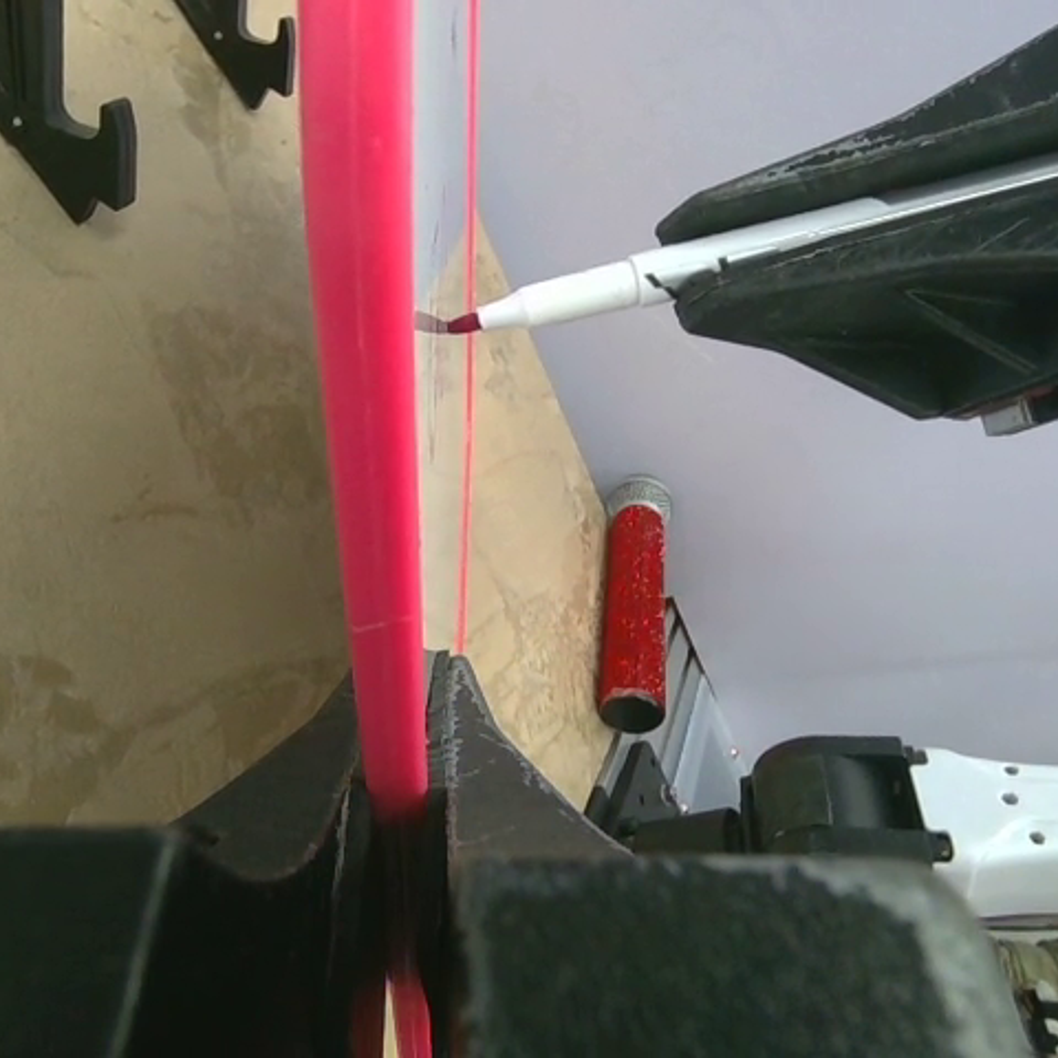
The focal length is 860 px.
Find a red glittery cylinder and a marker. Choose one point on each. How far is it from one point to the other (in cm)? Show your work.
Red glittery cylinder: at (638, 508), depth ≈ 64.4 cm
Marker: at (638, 281), depth ≈ 15.4 cm
Offset in the image plane ≈ 10.2 cm
Depth offset = 64.4 − 15.4 = 49.0 cm
Total distance = √(offset in the image plane² + depth offset²) = √(10.2² + 49.0²) = 50.1 cm
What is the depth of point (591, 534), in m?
0.62
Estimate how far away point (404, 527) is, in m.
0.06
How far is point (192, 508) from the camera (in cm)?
27.8
